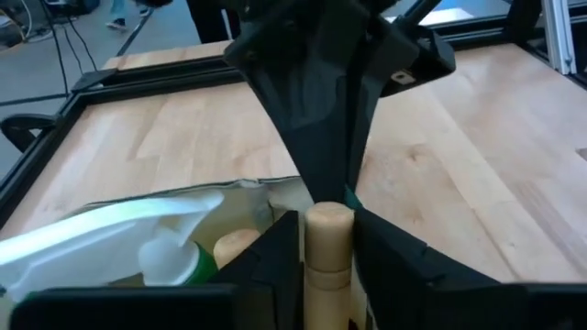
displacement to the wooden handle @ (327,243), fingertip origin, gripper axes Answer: Right by 0.0 in; down by 0.0 in; back by 0.5 in
